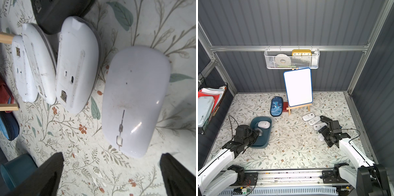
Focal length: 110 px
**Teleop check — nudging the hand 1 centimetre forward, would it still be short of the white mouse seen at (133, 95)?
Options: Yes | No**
Yes

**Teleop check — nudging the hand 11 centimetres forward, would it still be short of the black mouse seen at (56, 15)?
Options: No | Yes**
No

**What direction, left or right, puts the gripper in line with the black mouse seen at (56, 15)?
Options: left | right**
left

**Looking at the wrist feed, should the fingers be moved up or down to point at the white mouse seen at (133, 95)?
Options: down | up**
up

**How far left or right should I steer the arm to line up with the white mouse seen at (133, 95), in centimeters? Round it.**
2 centimetres right

